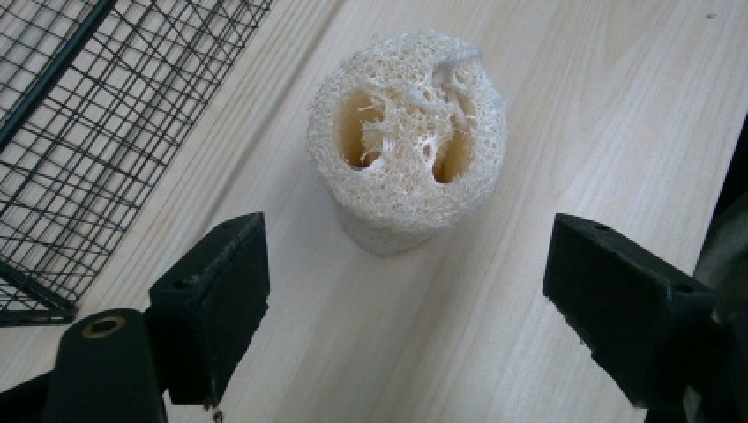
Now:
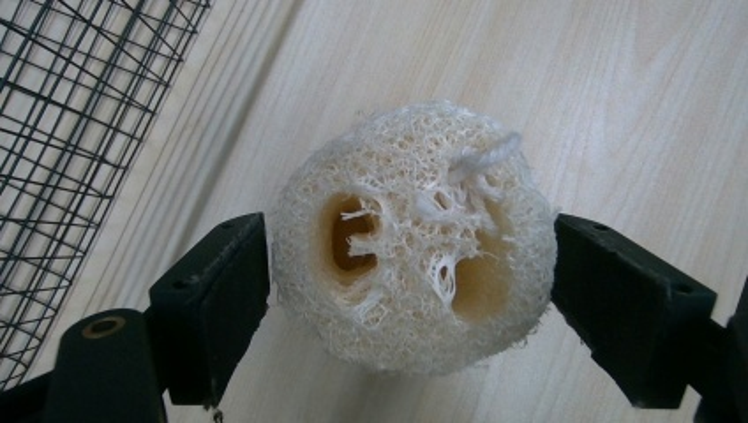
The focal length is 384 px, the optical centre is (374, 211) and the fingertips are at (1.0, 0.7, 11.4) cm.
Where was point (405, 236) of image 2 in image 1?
[400, 118]
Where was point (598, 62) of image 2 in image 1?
[575, 58]
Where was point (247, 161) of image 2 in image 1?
[286, 124]
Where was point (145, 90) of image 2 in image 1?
[213, 68]
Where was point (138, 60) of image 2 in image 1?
[210, 47]
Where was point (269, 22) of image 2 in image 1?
[312, 22]
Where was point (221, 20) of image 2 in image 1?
[276, 20]
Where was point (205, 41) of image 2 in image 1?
[262, 35]
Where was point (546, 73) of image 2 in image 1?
[531, 65]
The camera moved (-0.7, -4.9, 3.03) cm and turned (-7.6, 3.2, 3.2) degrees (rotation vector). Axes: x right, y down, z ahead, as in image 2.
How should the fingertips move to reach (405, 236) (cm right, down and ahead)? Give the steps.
Match in image 1: (400, 118)
Lens distortion: small
Without the rotation = (400, 118) rotated by (7.6, -3.2, -3.2) degrees = (372, 61)
Parallax in y = 61 - 236 = -175 px
Pixels from centre = 61 - 211 = -150 px
Depth = (focal length * move down - pixels from centre * move ahead) / parallax = (384 * (-4.9) - (-150) * 3.03) / (-175) = (-1881.6 - (-454.5)) / (-175) = -1427.1 / (-175) = 8.2 cm
Right of the camera = (x - centre x) * depth / focal length = (405 - 374) * 8.2 / 384 = 0.7 cm
Down from the camera = (y - centre y) * depth / focal length = (236 - 211) * 8.2 / 384 = 0.5 cm
Offset = (right, down, depth) - fingertips = (0.7, 0.5, 8.2) - (1.0, 0.7, 11.4) = (-0.3, -0.2, -3.2) cm
Would closing now pinch that exact spot? maybe
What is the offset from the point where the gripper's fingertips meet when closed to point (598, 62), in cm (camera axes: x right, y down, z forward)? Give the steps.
Match in image 1: (575, 58)
Lens distortion: small
Without the rotation = (575, 58) rotated by (7.6, -3.2, -3.2) degrees = (550, -11)
Parallax in y = -11 - 62 = -73 px
Pixels from centre = -11 - 211 = -222 px
Depth = (focal length * move down - pixels from centre * move ahead) / parallax = (384 * (-4.9) - (-222) * 3.03) / (-73) = (-1881.6 - (-672.66)) / (-73) = -1208.94 / (-73) = 16.6 cm
Right of the camera = (x - centre x) * depth / focal length = (598 - 374) * 16.6 / 384 = 9.7 cm
Down from the camera = (y - centre y) * depth / focal length = (62 - 211) * 16.6 / 384 = -6.4 cm
Offset = (right, down, depth) - fingertips = (9.7, -6.4, 16.6) - (1.0, 0.7, 11.4) = (8.7, -7.1, 5.2) cm
Would closing now pinch that exact spot? no
